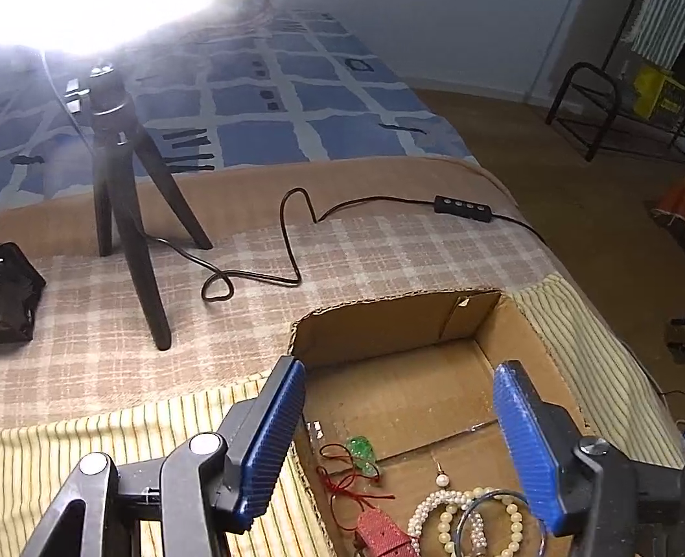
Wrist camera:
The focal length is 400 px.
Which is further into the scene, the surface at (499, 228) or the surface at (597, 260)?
the surface at (597, 260)
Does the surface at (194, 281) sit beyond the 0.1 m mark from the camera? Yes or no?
yes
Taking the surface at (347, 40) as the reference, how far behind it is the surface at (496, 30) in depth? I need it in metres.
roughly 0.498 m
